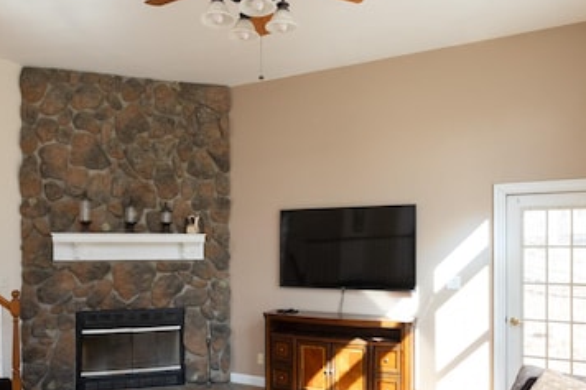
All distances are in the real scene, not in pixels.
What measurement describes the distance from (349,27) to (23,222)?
11.6 feet

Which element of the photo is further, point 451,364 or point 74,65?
point 74,65

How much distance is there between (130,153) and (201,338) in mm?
2057

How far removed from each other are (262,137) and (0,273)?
285cm

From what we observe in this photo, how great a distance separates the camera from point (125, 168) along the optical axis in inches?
198

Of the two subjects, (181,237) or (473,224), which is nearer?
(473,224)

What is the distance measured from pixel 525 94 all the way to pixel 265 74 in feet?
8.15

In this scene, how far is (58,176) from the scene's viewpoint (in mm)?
4847

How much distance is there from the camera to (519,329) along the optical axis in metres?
3.74

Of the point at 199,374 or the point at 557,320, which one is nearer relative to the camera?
the point at 557,320

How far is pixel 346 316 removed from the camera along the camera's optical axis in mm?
4262

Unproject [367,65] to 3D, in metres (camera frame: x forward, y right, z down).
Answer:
(4.67, 0.72, -1.21)

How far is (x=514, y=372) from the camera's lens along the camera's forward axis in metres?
3.74

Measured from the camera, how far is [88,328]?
15.6 ft

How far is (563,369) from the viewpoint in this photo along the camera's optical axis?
140 inches

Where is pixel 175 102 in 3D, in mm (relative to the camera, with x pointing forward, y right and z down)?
(5243, -1236, -947)

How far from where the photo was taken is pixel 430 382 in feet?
13.2

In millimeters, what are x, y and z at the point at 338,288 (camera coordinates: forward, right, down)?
(4534, 443, 921)

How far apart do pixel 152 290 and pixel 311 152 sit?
7.16ft

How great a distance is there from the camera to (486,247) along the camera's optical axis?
3.94 m

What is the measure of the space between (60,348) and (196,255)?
5.20ft
